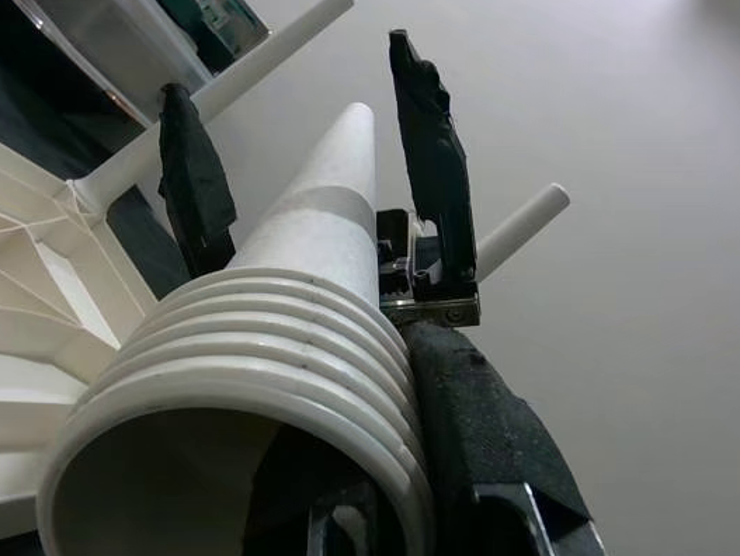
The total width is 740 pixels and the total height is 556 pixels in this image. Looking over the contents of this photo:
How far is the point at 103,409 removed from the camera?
0.060m

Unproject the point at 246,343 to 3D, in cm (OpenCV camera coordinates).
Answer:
(-1.4, 0.8, 6.5)

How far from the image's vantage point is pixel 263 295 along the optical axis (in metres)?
0.076

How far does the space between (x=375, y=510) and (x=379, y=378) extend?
0.051 ft

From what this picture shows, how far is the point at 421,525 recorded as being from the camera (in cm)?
6.3

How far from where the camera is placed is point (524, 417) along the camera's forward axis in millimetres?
70

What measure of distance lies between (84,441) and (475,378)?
0.047 metres

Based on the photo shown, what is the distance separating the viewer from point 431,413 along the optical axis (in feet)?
0.237

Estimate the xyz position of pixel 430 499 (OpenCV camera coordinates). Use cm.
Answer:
(0.7, 2.5, 6.5)

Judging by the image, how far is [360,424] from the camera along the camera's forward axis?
6.0 centimetres

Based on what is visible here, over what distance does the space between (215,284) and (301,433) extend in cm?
2.7

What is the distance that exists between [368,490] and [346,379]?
12 mm

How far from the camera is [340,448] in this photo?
0.060 metres

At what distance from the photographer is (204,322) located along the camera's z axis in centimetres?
7.0

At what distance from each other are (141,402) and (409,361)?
0.125 ft

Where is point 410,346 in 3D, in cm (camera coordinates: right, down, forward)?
(0.6, 1.1, 8.8)

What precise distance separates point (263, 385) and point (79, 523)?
34 millimetres

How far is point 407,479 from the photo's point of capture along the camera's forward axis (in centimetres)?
6.3
